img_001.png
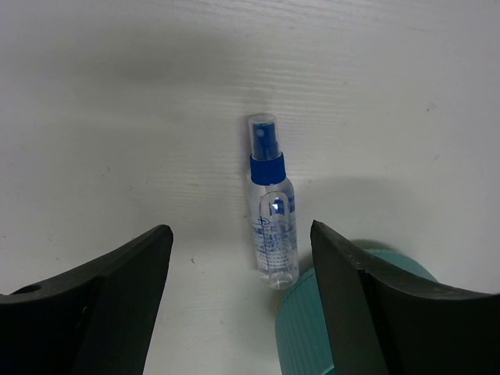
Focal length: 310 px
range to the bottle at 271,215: 8.3 inches
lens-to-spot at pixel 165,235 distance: 5.3 inches
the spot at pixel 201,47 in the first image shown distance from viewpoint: 7.0 inches
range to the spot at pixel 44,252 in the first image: 9.1 inches
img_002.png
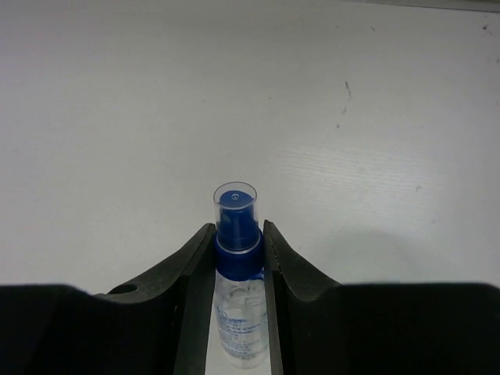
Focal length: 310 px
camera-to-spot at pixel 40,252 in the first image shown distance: 9.1 inches
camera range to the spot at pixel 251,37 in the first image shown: 7.0 inches
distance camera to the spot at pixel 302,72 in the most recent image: 15.3 inches
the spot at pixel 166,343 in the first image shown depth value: 11.8 inches
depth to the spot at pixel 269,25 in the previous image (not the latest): 7.0 inches
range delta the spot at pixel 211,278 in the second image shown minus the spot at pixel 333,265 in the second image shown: -9.2 inches
